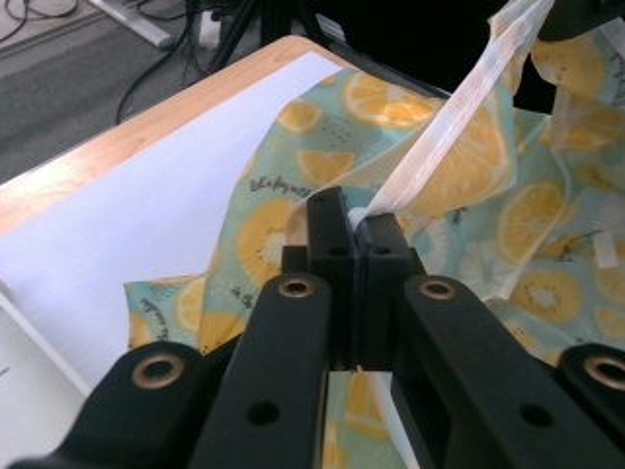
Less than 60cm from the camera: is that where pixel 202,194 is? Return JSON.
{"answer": true}

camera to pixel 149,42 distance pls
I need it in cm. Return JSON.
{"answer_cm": 153.5}

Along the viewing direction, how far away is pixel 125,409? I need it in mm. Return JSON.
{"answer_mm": 54}

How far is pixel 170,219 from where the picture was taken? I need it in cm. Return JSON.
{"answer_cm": 34.8}

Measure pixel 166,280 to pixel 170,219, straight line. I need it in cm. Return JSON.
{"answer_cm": 7.5}

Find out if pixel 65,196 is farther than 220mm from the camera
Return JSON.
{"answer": true}

